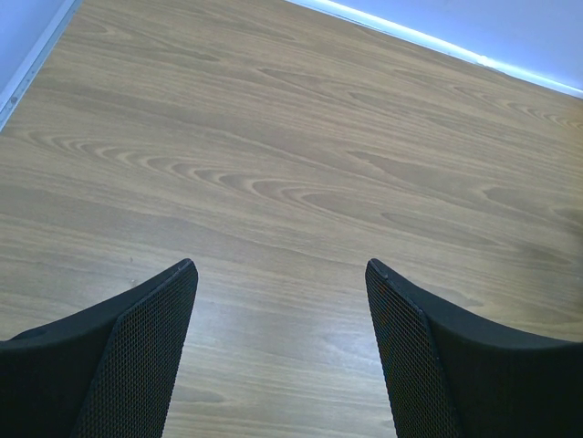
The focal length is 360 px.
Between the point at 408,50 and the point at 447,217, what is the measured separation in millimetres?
274

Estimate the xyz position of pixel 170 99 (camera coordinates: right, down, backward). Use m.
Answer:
(-0.140, -0.138, -0.413)

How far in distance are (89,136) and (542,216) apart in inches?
22.02

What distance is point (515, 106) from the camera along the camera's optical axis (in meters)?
0.542

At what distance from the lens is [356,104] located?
0.473m

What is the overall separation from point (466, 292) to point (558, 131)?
0.336m

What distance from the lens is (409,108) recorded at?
1.611ft

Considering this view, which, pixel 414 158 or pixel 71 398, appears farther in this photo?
pixel 414 158

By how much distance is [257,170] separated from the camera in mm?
401

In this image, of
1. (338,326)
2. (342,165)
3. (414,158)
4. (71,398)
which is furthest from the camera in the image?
(414,158)

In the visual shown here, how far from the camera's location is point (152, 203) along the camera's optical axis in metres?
0.361

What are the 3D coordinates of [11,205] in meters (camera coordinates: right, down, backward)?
(-0.261, -0.012, -0.331)

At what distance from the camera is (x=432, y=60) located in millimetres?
541

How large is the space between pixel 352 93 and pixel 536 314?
0.352m

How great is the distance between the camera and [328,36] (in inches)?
20.11

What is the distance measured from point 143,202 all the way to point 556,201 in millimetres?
530

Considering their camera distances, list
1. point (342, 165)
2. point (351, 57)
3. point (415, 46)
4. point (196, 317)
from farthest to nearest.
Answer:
point (415, 46), point (351, 57), point (342, 165), point (196, 317)

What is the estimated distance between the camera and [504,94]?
0.547 meters

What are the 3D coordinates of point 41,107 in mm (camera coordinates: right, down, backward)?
(-263, -118, -375)

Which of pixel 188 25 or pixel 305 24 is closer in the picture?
pixel 188 25

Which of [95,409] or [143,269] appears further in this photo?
[143,269]

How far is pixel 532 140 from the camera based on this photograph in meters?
0.521

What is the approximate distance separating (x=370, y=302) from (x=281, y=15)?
48.9 cm
